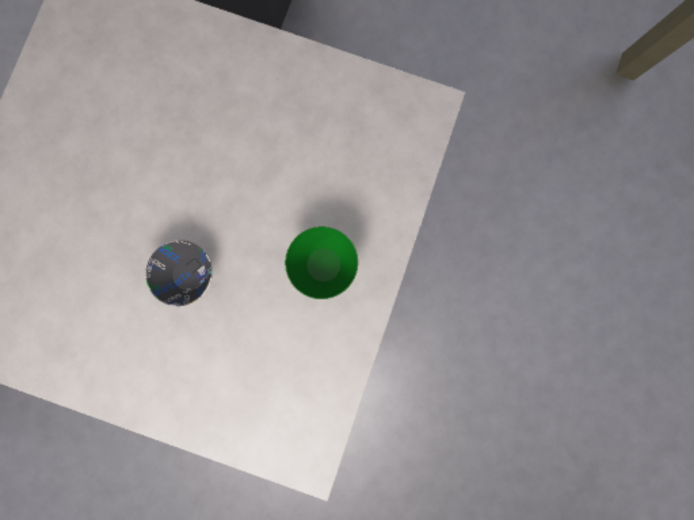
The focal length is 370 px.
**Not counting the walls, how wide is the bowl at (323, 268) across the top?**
5.7 inches.

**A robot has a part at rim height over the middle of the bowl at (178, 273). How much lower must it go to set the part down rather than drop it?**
2.0 inches.

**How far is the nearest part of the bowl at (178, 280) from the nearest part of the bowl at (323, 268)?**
6.2 inches.

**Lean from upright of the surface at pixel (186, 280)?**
89°.

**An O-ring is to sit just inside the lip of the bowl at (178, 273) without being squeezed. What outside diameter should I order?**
5.3 inches.

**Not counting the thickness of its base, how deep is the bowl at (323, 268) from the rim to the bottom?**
3.0 inches.

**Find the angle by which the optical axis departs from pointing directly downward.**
4°.

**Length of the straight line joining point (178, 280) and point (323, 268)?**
12.7 inches.

